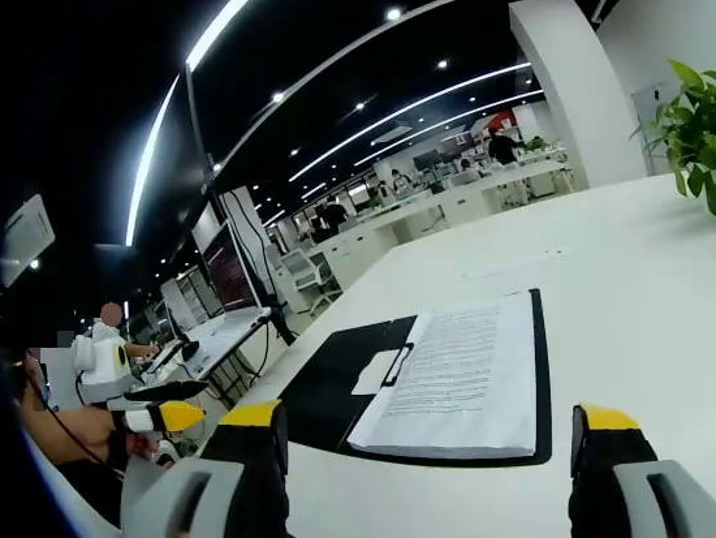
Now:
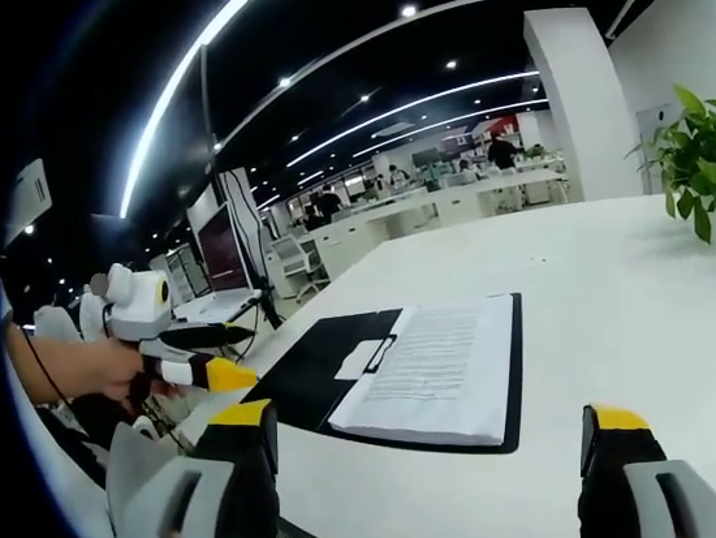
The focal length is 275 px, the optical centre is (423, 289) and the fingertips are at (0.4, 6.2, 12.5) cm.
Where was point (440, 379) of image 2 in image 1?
[463, 388]
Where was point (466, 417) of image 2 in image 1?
[494, 428]
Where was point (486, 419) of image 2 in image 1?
[515, 428]
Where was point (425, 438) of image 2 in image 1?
[451, 453]
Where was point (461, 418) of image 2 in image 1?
[488, 430]
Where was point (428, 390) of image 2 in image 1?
[451, 401]
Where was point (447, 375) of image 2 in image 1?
[469, 384]
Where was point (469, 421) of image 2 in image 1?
[497, 432]
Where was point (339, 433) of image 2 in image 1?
[359, 452]
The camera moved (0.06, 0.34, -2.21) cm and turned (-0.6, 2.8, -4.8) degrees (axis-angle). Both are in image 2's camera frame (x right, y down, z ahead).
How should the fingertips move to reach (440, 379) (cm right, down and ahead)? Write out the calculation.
Same point in image 1: (463, 388)
Lens distortion: small
Without the rotation = (463, 388) rotated by (0.6, -2.8, 4.8) degrees = (441, 387)
Shift in y = 387 − 379 = 8 px, too small to triangulate
Estimated depth ≈ 33.3 cm
Right of the camera ≈ 2.1 cm
Down from the camera ≈ 11.3 cm
Offset = (right, down, depth) − fingertips = (2.1, 11.3, 33.3) − (0.4, 6.2, 12.5) = (1.7, 5.1, 20.8) cm
Is that point where the fingertips would close? no
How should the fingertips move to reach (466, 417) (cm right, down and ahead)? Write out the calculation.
Same point in image 1: (494, 428)
Lens distortion: too large to triangulate
Estimated depth ≈ 26.4 cm
Right of the camera ≈ 4.5 cm
Down from the camera ≈ 13.4 cm
Offset = (right, down, depth) − fingertips = (4.5, 13.4, 26.4) − (0.4, 6.2, 12.5) = (4.1, 7.2, 13.9) cm
Is that point where the fingertips would close? no
